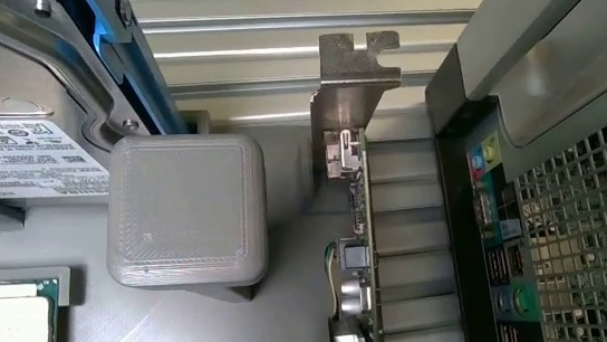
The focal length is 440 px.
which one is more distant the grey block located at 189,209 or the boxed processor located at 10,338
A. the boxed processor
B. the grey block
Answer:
A
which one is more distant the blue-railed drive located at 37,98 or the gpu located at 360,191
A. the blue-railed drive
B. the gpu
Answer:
B
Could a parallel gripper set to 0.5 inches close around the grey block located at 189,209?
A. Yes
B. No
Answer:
B
